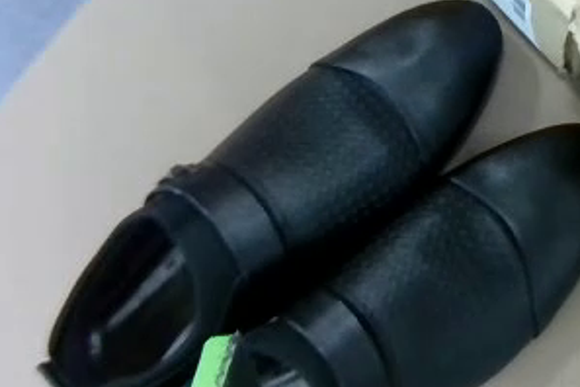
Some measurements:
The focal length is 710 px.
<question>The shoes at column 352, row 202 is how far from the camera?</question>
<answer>12.0 in</answer>
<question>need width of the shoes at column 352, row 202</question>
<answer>2.9 in</answer>
